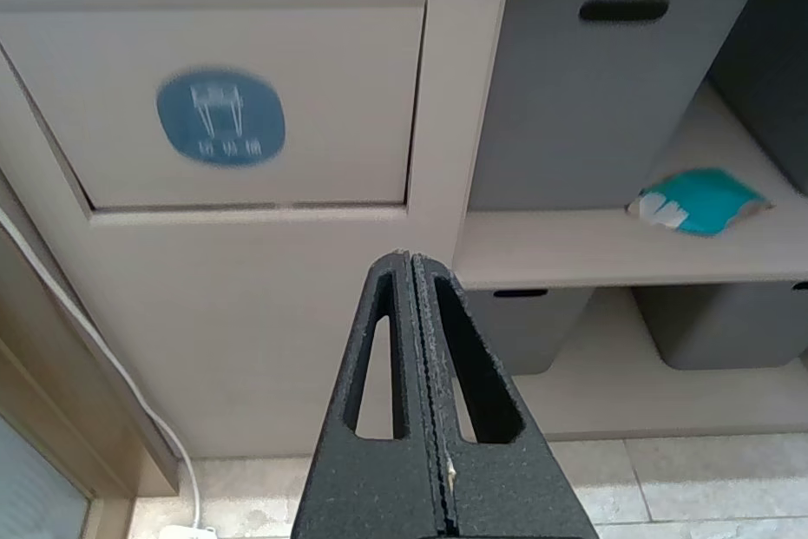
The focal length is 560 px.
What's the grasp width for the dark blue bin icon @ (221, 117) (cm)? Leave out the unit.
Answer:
10.0
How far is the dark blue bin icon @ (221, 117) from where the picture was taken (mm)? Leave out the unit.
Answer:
460
